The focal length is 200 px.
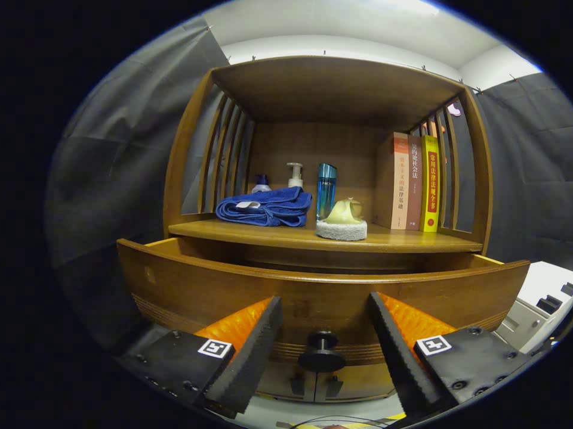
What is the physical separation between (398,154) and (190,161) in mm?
957

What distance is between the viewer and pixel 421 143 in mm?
384

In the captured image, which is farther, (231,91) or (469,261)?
(231,91)

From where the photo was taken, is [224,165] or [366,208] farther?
[366,208]

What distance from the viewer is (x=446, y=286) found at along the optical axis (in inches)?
4.60

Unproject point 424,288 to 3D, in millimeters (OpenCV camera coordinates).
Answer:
(112, 71, 121)

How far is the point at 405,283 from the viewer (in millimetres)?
125

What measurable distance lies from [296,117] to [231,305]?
0.635m

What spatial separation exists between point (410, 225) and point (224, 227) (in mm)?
416

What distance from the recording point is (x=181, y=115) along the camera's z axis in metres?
0.750

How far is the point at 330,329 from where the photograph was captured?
0.133 m

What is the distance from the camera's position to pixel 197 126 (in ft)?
2.939

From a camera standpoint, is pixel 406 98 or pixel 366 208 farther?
pixel 366 208

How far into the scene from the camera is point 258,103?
485mm

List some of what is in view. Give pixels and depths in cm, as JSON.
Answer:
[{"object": "pulled-out drawer", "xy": [208, 286], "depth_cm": 15.7}]

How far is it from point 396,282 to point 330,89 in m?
0.494

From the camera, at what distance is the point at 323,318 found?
0.135 metres

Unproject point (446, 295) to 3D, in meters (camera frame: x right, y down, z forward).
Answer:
(0.139, 0.084, 0.116)
